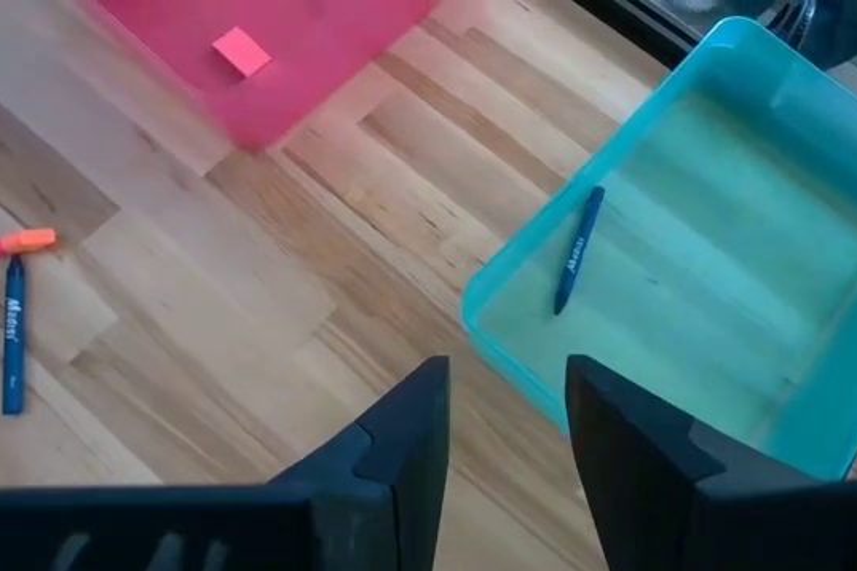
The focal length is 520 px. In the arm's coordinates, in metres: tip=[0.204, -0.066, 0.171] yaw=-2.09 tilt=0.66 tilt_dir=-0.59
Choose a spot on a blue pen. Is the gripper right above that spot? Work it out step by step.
Blue pen: at (15, 271)
Going straight down, the gripper lands at: (468, 421)
Error right in the picture: about -0.254 m
Error up in the picture: about 0.078 m
Picture right, in the arm's axes = (cos(yaw), sin(yaw)) = (cos(-2.09), sin(-2.09)) = (-0.496, -0.868)
Picture up, in the arm's axes = (-sin(yaw), cos(yaw)) = (0.868, -0.496)
Move = error right * picture right + error up * picture up = -0.254 * (-0.496, -0.868) + 0.078 * (0.868, -0.496) = (0.194, 0.182) m
New position = tip + move = (0.204, -0.066) + (0.194, 0.182) = (0.398, 0.116) m
Length of the move = sqrt(0.194^2 + 0.182^2) = 0.266 m
Lined up (within 0.02 m)? 0.266 >= 0.02, so no
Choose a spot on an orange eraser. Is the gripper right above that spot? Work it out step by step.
Orange eraser: at (29, 240)
Going straight down, the gripper lands at: (468, 421)
Error right in the picture: about -0.250 m
Error up in the picture: about 0.097 m
Picture right, in the arm's axes = (cos(yaw), sin(yaw)) = (cos(-2.09), sin(-2.09)) = (-0.496, -0.868)
Picture up, in the arm's axes = (-sin(yaw), cos(yaw)) = (0.868, -0.496)
Move = error right * picture right + error up * picture up = -0.250 * (-0.496, -0.868) + 0.097 * (0.868, -0.496) = (0.208, 0.169) m
New position = tip + move = (0.204, -0.066) + (0.208, 0.169) = (0.412, 0.103) m
Length of the move = sqrt(0.208^2 + 0.169^2) = 0.268 m
Lined up (within 0.02 m)? 0.268 >= 0.02, so no
